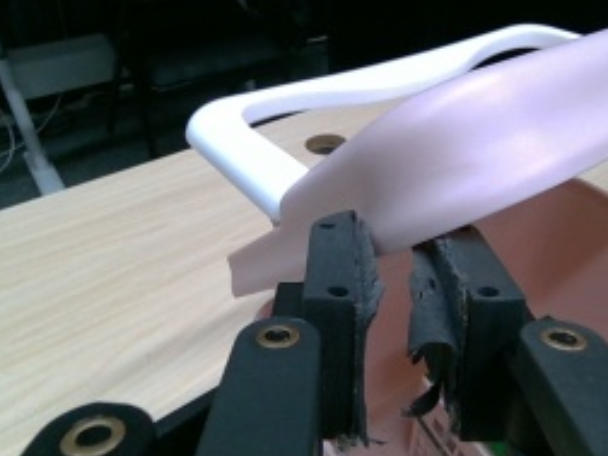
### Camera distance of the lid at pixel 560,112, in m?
0.09

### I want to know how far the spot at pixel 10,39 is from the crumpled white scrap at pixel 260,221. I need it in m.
not in frame

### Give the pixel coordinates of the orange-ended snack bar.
orange-ended snack bar not found

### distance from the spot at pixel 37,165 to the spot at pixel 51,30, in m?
0.51

